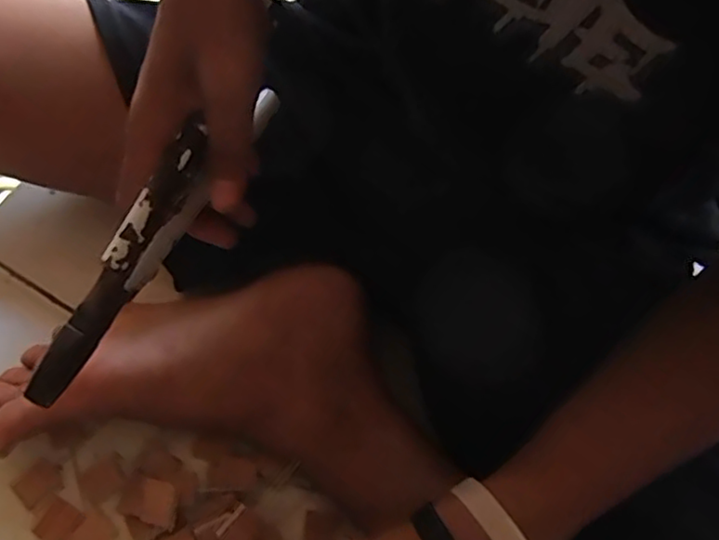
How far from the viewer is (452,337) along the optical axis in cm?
39.4

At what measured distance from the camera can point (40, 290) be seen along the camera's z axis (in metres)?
0.435

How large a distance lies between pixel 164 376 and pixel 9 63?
0.220 m

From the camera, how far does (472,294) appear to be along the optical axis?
15.49 inches

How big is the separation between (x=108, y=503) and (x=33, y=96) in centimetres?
25.9

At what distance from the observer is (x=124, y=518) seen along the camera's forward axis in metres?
0.379

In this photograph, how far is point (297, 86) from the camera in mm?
382

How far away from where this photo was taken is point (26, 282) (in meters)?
0.435

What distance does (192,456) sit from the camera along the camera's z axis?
410 millimetres

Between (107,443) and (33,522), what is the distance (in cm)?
6.0

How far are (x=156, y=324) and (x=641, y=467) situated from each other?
0.267 meters

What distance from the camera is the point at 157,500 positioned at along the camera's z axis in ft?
1.224

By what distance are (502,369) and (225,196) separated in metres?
0.185

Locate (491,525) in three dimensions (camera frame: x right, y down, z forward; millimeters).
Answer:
(58, 116, 312)

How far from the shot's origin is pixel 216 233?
0.359 meters

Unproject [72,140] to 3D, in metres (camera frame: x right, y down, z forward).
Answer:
(-0.192, -0.086, 0.420)

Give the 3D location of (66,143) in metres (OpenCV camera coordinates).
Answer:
(-0.197, -0.085, 0.421)
